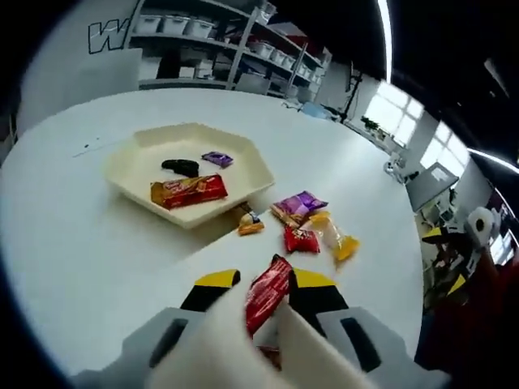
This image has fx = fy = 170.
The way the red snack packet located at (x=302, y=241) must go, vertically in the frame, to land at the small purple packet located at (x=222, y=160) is up.
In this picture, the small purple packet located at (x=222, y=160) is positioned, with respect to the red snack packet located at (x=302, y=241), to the left.
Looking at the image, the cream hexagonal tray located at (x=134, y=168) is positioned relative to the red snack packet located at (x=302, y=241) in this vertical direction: up.
